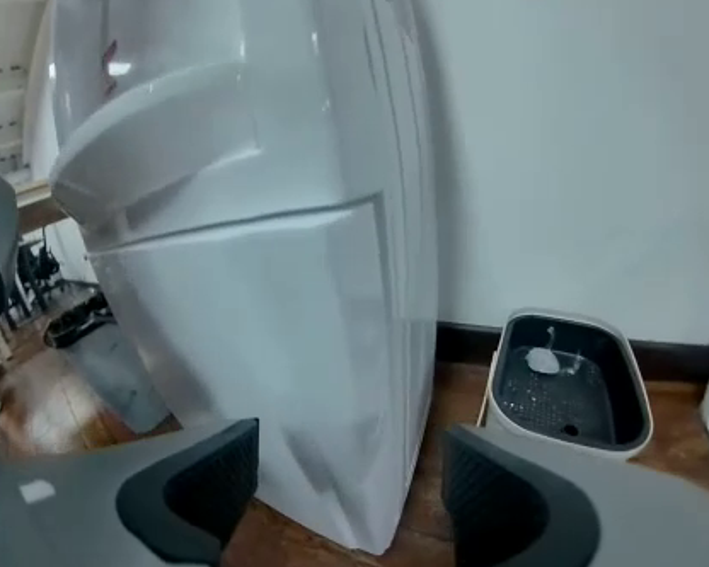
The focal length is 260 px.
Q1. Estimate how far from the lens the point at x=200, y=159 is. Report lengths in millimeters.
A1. The depth of the point at x=200, y=159 is 83 mm.

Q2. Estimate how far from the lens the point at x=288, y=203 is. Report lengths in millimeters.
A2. The depth of the point at x=288, y=203 is 80 mm.

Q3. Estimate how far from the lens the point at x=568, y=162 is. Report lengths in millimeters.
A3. The depth of the point at x=568, y=162 is 279 mm.

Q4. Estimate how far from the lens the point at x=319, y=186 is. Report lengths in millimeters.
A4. The depth of the point at x=319, y=186 is 75 mm.

